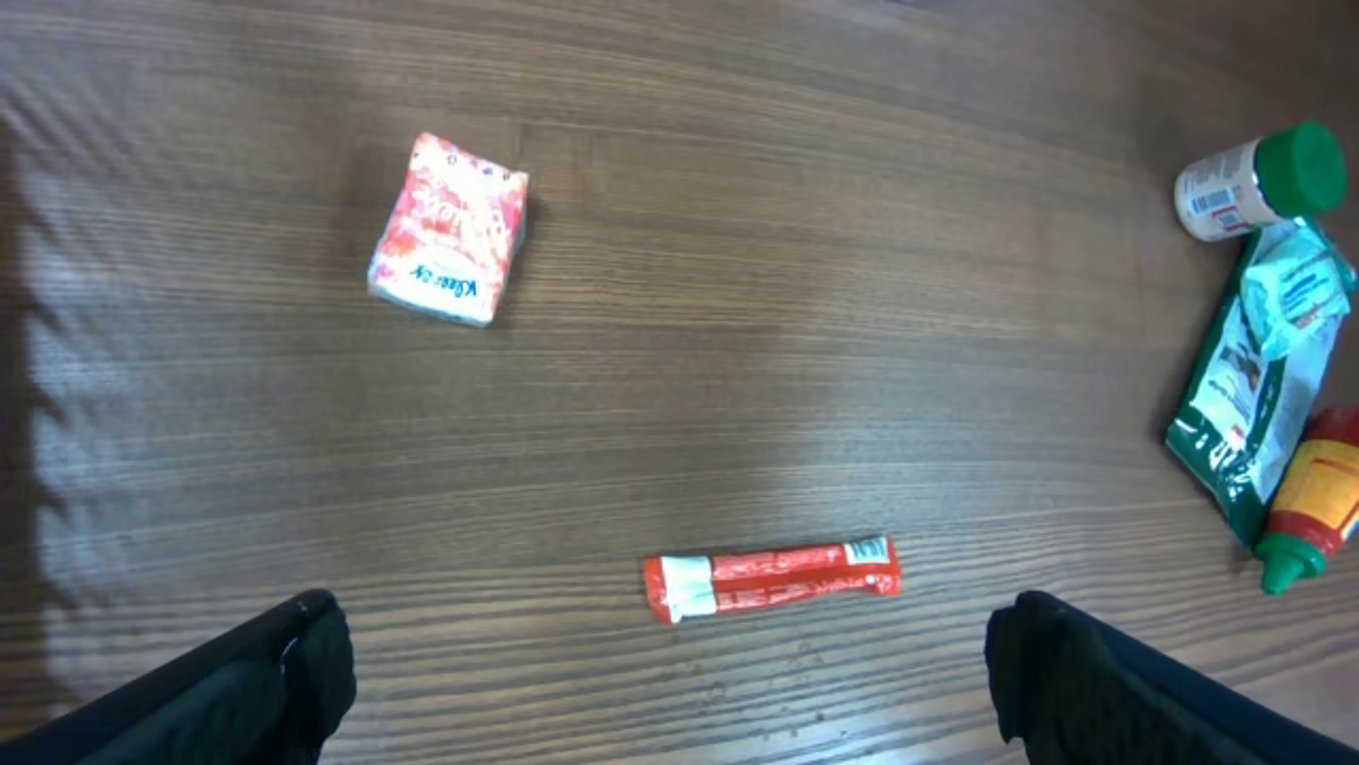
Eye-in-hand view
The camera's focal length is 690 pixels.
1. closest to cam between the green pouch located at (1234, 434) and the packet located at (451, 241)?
The packet.
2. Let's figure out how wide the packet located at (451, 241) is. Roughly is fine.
53mm.
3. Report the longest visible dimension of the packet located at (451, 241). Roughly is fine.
74mm.
